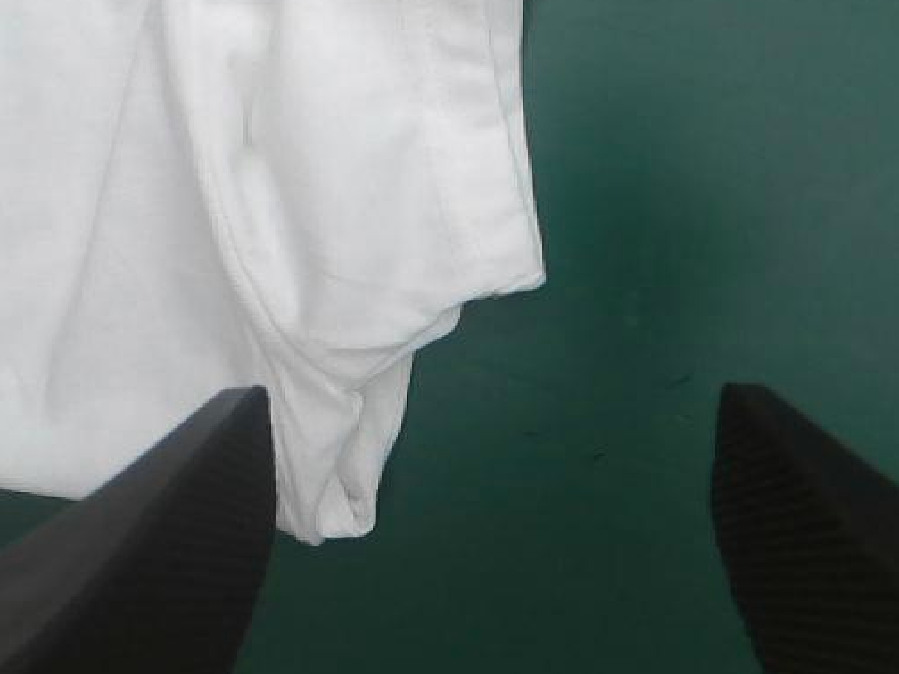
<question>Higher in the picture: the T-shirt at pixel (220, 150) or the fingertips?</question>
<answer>In the picture, the T-shirt at pixel (220, 150) appears higher than the fingertips.</answer>
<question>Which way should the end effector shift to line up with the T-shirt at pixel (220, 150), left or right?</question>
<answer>Hmm, left.</answer>
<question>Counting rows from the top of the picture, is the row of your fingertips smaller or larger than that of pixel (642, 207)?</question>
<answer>The row number is larger for the fingertips.</answer>
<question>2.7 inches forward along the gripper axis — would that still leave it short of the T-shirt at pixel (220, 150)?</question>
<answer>Yes.</answer>
